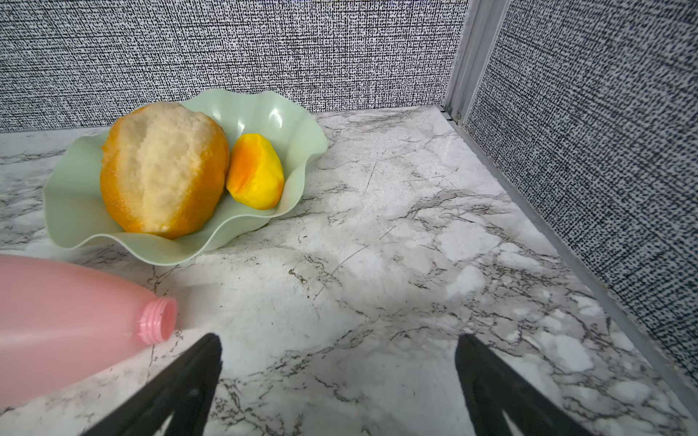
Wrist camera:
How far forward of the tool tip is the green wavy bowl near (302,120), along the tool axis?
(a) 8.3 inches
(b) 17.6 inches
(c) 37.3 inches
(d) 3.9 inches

a

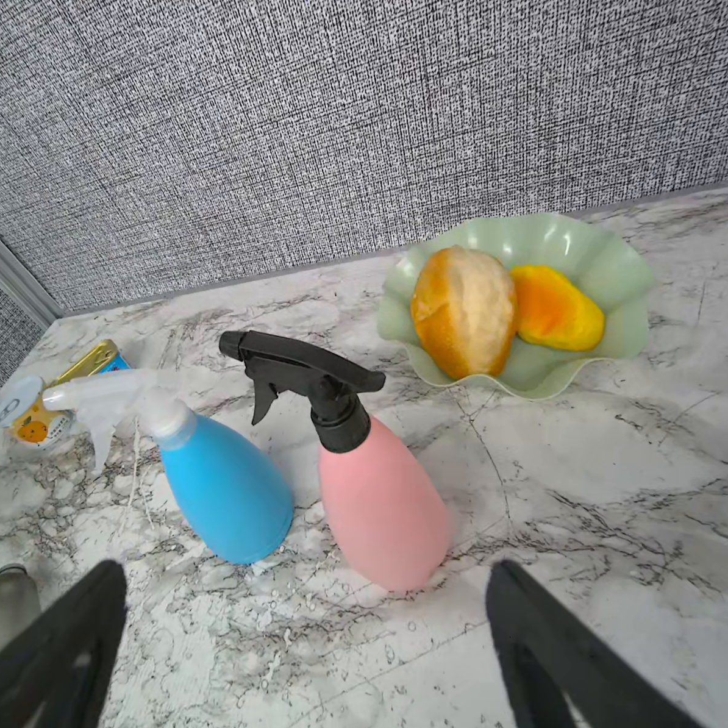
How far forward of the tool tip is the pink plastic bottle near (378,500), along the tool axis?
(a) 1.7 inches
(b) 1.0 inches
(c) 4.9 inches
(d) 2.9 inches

c

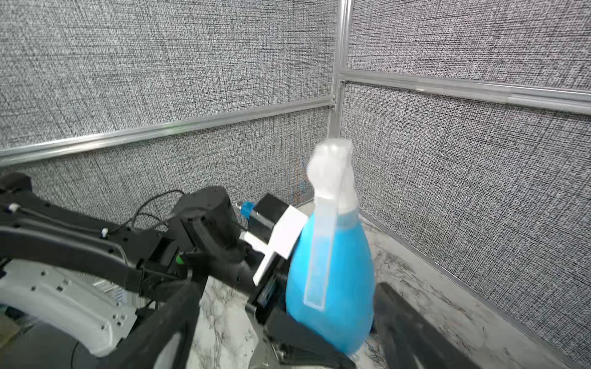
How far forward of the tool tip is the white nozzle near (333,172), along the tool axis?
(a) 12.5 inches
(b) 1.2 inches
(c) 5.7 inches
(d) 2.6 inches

d

